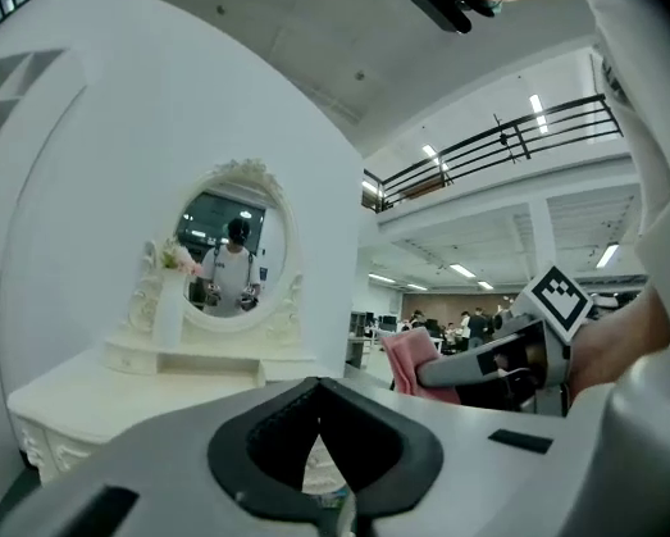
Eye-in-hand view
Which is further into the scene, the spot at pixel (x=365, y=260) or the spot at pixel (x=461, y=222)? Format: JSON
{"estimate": "spot at pixel (x=365, y=260)"}
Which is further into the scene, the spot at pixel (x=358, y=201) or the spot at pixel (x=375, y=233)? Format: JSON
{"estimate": "spot at pixel (x=375, y=233)"}
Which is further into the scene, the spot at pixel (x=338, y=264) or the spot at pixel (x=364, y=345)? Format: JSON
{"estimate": "spot at pixel (x=364, y=345)"}
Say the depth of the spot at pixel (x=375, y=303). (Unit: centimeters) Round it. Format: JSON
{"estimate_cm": 490}
